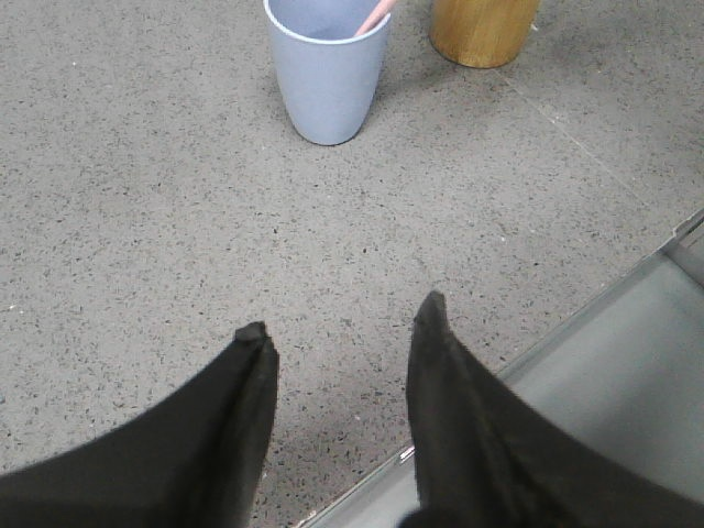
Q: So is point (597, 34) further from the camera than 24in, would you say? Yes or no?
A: No.
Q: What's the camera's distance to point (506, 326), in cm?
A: 33.9cm or so.
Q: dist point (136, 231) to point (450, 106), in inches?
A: Best guess: 10.0in.
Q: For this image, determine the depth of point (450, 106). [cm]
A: Depth: 43.3cm.
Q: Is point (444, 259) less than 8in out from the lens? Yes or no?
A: No.
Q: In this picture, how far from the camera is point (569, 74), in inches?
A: That's 18.0in.
